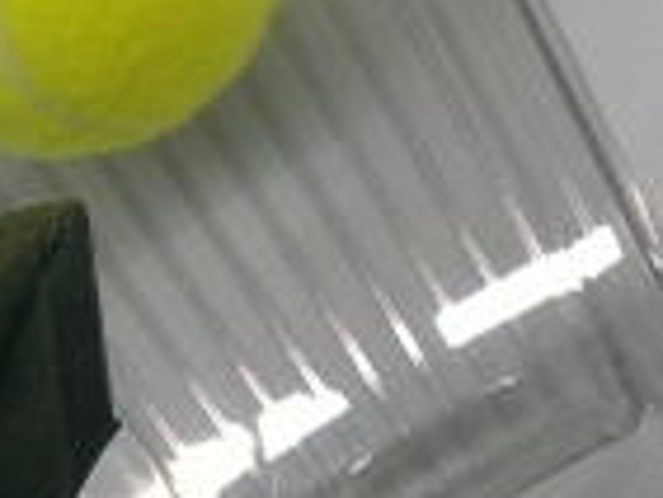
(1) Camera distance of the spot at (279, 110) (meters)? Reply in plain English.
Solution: Looking through the camera, the spot at (279, 110) is about 0.186 m away.
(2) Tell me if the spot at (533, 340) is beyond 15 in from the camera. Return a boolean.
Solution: False
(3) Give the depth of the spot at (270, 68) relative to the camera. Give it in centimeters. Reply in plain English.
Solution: In camera coordinates, the spot at (270, 68) has a depth of 18.6 cm.
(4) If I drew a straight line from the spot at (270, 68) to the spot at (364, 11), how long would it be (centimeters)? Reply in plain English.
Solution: The spot at (270, 68) and the spot at (364, 11) sit about 2.0 cm from each other.
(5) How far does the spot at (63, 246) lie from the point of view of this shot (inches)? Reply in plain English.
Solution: The range from the camera to the spot at (63, 246) is 4.0 in.
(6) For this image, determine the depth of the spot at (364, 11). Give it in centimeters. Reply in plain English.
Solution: The range from the camera to the spot at (364, 11) is 18.9 cm.
